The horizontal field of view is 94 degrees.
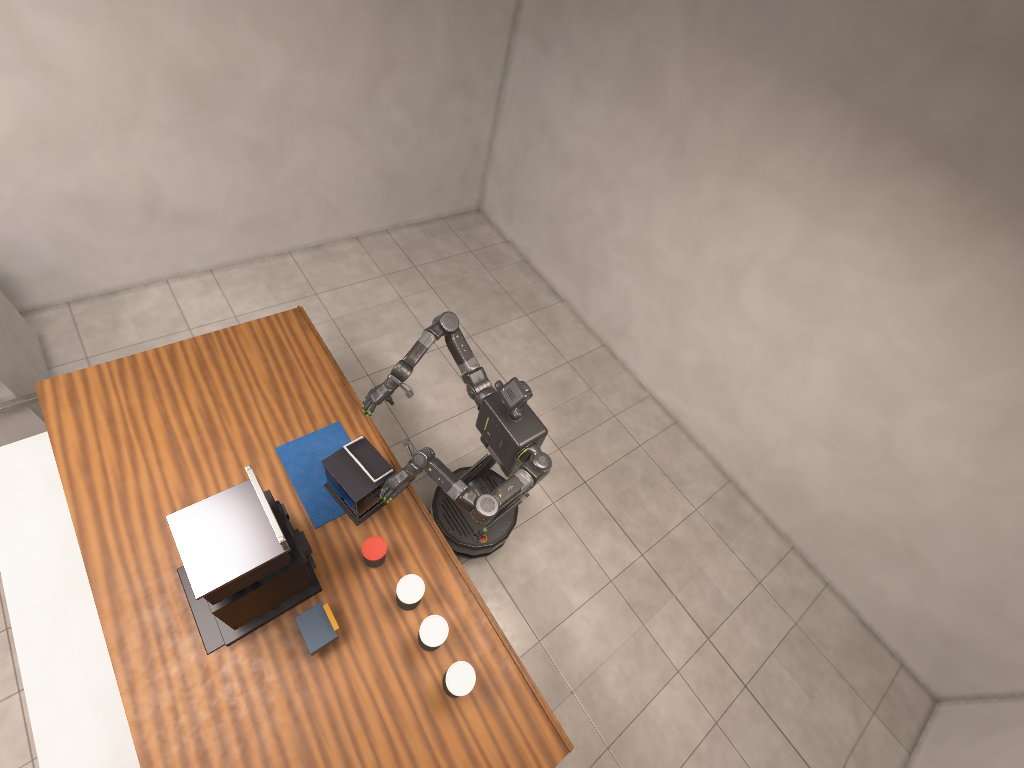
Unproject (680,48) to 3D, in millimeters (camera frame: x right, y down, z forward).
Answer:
(987, -1965, 2789)

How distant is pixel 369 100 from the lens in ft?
11.416

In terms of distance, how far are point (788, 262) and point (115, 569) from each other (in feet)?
11.450

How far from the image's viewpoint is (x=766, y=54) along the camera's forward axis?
96.90 inches

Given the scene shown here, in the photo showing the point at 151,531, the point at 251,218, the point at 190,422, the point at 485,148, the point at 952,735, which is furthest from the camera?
the point at 485,148

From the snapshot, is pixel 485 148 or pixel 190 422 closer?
pixel 190 422

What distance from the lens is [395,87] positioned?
3.521 m

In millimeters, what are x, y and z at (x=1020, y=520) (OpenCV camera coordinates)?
(2503, 672, 2344)

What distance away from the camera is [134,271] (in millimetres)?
3400

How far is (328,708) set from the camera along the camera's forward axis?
64.26 inches

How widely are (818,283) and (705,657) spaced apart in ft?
7.491

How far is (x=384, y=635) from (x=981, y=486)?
2.964 metres

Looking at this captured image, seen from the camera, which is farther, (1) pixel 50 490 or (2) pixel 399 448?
(2) pixel 399 448

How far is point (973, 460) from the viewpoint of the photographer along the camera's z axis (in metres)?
2.405

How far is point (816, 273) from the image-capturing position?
2.659 m

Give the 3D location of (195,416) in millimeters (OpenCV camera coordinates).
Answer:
(-1412, 145, 2124)

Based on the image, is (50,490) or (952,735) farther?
(952,735)

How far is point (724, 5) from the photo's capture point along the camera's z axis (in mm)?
2529

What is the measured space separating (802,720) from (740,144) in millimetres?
3354

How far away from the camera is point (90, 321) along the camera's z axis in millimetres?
3240

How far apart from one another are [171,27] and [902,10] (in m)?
3.544

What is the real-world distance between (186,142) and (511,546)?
10.704 ft

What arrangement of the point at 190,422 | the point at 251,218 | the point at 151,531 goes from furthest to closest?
the point at 251,218, the point at 190,422, the point at 151,531
